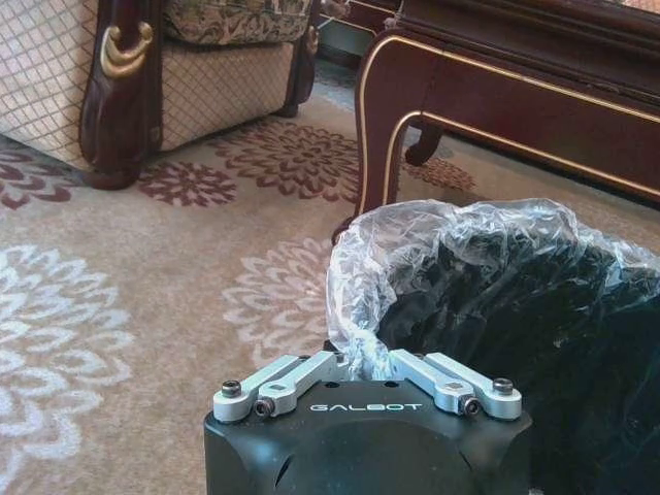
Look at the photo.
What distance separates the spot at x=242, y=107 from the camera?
Roughly 117.1 cm.

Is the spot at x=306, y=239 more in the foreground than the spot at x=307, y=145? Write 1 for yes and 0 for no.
1

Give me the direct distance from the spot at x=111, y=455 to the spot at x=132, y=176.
Roughly 60.3 cm.

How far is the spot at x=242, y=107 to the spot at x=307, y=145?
Roughly 24.0 cm.

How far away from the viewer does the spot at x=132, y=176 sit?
Roughly 85.8 cm.

